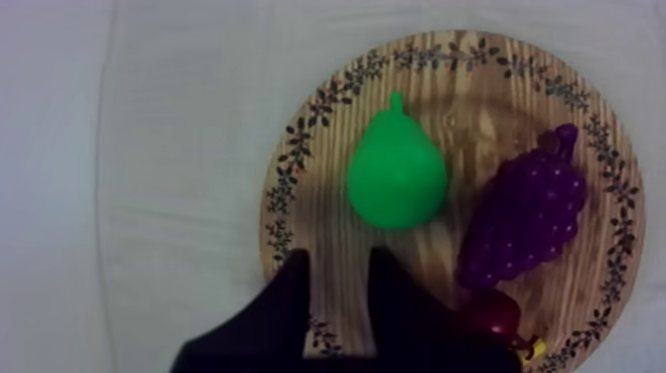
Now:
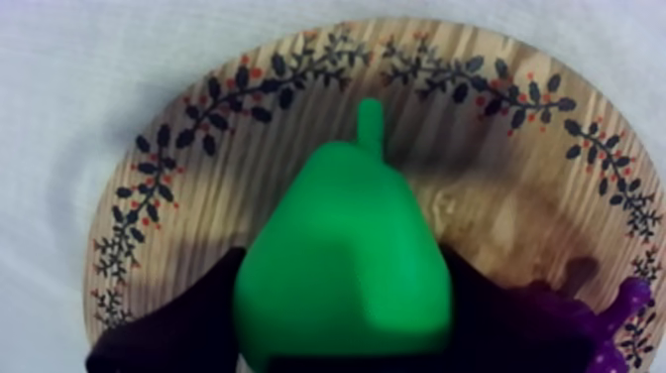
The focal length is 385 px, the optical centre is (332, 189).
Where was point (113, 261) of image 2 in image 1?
[280, 199]
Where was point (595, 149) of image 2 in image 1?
[521, 68]
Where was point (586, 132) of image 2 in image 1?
[511, 61]
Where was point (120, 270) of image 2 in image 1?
[283, 205]
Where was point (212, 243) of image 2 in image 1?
[335, 173]
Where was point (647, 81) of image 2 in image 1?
[550, 20]
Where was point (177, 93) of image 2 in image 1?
[302, 104]
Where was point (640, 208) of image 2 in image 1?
[570, 92]
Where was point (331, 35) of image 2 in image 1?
[368, 56]
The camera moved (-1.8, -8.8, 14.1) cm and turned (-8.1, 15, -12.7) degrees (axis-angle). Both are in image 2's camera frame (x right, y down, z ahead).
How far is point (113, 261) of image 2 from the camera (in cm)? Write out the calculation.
Match in image 1: (280, 199)
Lens distortion: too large to triangulate
Depth ≈ 15.6 cm
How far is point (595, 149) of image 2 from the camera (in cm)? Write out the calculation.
Match in image 1: (521, 68)
Lens distortion: too large to triangulate
Depth ≈ 14.0 cm
